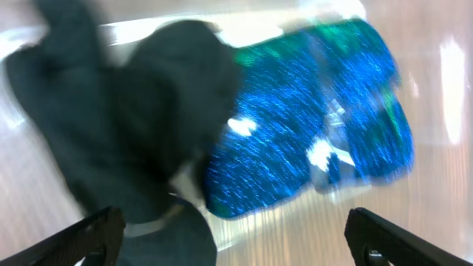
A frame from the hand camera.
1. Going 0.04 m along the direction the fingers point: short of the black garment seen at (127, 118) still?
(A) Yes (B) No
(A)
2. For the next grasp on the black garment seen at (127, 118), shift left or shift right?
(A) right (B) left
(B)
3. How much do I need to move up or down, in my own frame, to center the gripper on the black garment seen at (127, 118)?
Up: 0.006 m.
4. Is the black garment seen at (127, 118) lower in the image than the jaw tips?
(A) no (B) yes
(A)
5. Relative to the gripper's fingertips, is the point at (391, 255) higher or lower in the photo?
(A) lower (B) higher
(A)
